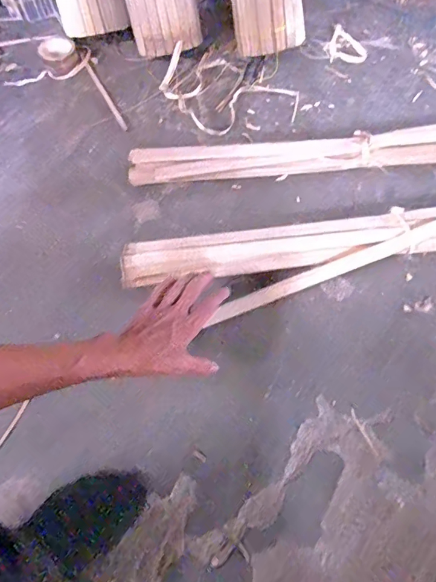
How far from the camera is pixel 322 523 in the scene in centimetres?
51.9

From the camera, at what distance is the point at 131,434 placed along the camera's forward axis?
0.577m

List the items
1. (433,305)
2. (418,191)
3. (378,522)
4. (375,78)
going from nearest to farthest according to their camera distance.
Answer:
(378,522), (433,305), (418,191), (375,78)

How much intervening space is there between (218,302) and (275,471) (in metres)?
0.219

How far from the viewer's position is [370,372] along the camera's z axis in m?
0.589

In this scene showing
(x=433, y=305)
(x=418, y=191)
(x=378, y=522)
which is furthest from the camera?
(x=418, y=191)

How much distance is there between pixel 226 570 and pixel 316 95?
773mm

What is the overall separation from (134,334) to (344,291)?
1.038ft

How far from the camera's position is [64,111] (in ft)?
2.666

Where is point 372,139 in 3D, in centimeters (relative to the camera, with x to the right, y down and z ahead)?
(25.8, -25.5, 69.9)

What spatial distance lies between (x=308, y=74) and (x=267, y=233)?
0.394 metres

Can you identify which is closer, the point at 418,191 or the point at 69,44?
the point at 418,191

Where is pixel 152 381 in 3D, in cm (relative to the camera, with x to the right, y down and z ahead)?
(-9.0, 12.2, 59.4)

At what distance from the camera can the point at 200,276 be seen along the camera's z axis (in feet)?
1.833

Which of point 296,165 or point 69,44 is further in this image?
point 69,44

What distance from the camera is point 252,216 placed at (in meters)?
0.701

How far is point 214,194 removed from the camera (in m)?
0.703

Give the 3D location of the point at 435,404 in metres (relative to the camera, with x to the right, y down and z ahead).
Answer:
(0.281, 0.145, 0.567)

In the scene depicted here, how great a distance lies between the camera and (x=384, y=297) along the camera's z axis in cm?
62.9

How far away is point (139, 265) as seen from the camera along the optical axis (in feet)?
2.069

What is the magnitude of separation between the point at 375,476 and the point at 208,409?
0.218 meters

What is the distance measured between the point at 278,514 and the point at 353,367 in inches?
8.14
